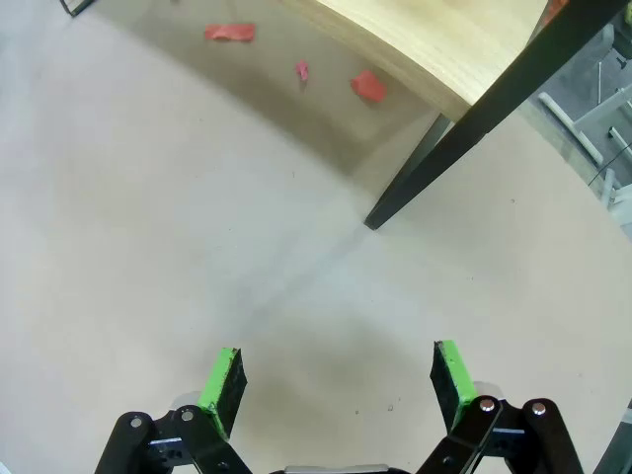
depth of point (359, 289) (centimetres): 26.1
depth of point (501, 22) (centimetres): 12.5
depth of point (178, 53) (centimetres): 27.9
